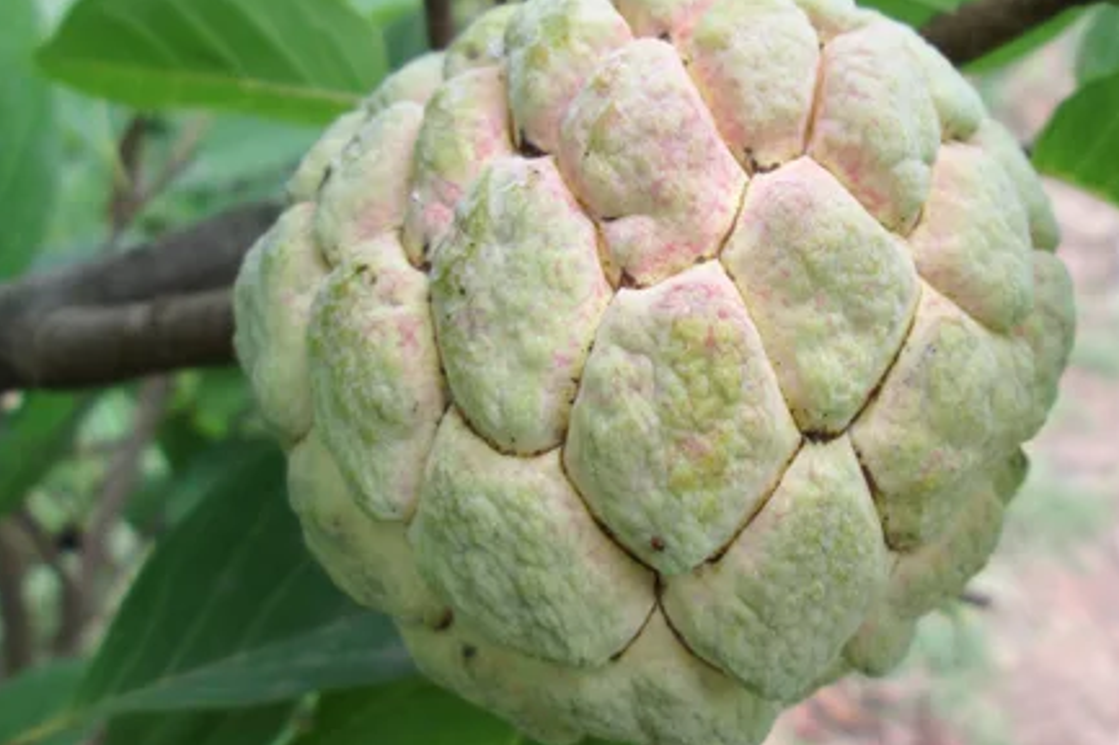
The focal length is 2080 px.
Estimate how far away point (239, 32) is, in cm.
29.4
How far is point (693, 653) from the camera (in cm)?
20.9
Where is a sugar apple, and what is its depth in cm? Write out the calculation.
Location: (655, 345)
Endpoints: (360, 601), (957, 73)
Size in pixels = sqrt((957 - 360)^2 + (601 - 73)^2) = 797 px
True size: about 7.9 cm
Distance = focal length * true size / size in pixels = 2080 * 7.9 / 797 = 20.6 cm
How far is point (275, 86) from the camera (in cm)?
30.2
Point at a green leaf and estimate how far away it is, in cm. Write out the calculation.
Location: (218, 40)
Endpoints: (58, 32), (381, 50)
Size in pixels = sqrt((381 - 58)^2 + (50 - 32)^2) = 324 px
True size: about 4.6 cm
Distance = focal length * true size / size in pixels = 2080 * 4.6 / 324 = 29.5 cm
